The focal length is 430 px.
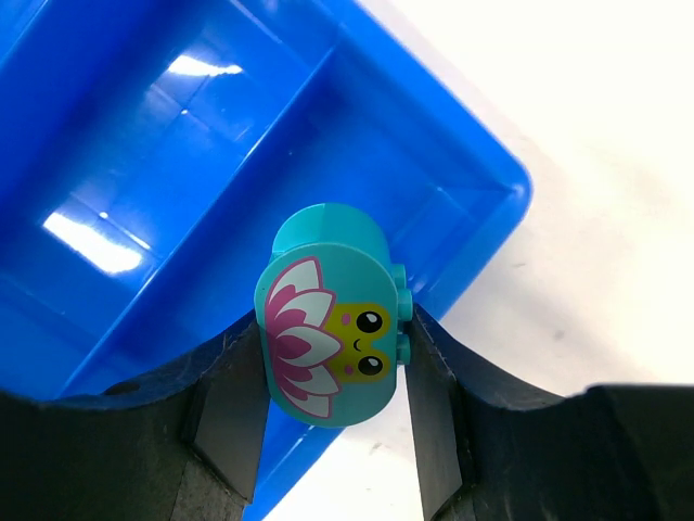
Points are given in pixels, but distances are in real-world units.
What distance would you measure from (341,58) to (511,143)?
11.9 centimetres

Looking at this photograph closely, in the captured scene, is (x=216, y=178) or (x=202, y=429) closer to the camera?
(x=202, y=429)

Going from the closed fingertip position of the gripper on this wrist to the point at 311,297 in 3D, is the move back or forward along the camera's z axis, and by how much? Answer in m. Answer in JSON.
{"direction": "back", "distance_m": 0.033}

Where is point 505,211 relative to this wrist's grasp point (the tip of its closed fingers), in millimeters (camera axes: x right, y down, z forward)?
(60, -36, 6)

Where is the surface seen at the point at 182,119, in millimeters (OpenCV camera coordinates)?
(-85, -68, 208)

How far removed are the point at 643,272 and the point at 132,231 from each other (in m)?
0.297

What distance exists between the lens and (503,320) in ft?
0.840

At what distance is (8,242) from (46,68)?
9.6 cm

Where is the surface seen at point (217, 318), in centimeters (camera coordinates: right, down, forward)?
(-7.5, 3.3, 23.1)

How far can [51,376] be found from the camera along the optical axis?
0.180 meters

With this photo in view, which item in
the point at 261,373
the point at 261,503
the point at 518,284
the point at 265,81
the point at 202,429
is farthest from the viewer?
the point at 518,284

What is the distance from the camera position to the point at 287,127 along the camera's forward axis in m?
0.210

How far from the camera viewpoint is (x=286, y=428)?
0.178 meters

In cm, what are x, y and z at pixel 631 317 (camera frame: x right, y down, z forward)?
(17.5, 3.7, 26.7)

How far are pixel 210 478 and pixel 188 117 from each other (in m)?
0.178

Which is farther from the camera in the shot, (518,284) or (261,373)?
(518,284)

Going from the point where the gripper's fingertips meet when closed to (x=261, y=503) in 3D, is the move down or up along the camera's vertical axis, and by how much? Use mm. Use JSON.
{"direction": "down", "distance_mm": 78}

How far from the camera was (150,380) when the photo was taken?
0.265 ft

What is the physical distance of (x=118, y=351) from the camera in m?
0.213

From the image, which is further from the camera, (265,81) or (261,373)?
(265,81)

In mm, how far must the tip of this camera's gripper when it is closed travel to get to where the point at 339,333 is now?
29

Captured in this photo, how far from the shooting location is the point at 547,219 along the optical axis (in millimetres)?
247

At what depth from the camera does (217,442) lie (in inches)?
3.25

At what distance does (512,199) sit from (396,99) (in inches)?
2.20

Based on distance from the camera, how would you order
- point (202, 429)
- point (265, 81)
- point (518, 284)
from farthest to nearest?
point (518, 284)
point (265, 81)
point (202, 429)

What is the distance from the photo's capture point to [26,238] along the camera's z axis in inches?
8.28

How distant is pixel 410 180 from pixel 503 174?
76 mm
